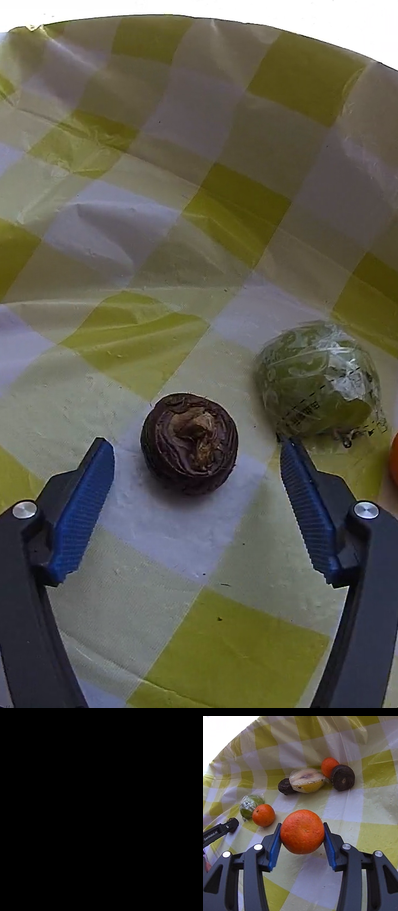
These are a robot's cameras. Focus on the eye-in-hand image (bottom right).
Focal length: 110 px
Operator: Please work out how wide the round orange tangerine at (302,831) is. I need it in metres. Roughly is fine. Just the number.
Robot: 0.04
Operator: How far away does the round orange tangerine at (302,831) sit from the point where this was shot? I need it in metres. Roughly is fine. Just the number.
Robot: 0.09
